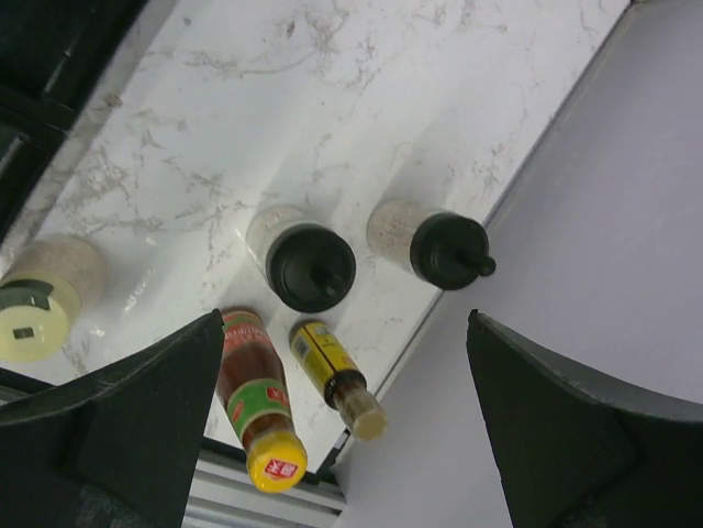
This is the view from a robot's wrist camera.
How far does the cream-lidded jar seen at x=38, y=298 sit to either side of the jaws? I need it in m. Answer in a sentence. Lining my fingers up with the cream-lidded jar seen at x=38, y=298 takes a sideways move of 0.176 m left.
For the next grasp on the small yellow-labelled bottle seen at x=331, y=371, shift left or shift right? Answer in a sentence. In this image, the small yellow-labelled bottle seen at x=331, y=371 sits on the gripper's left.
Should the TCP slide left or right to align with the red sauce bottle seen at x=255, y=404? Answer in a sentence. Aligning the TCP with the red sauce bottle seen at x=255, y=404 requires a shift to the left.
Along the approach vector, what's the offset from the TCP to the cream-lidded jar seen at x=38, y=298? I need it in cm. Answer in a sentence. The along-axis distance from the fingertips to the cream-lidded jar seen at x=38, y=298 works out to 6.4 cm.
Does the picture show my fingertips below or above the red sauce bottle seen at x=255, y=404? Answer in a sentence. In the picture, the fingertips are above the red sauce bottle seen at x=255, y=404.
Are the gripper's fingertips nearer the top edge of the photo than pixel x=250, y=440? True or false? True.
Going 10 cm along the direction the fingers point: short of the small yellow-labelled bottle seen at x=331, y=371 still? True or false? False
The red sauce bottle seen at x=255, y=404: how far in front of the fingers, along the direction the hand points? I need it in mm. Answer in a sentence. The remaining forward travel before the fingers are even with the red sauce bottle seen at x=255, y=404 is 27 mm.
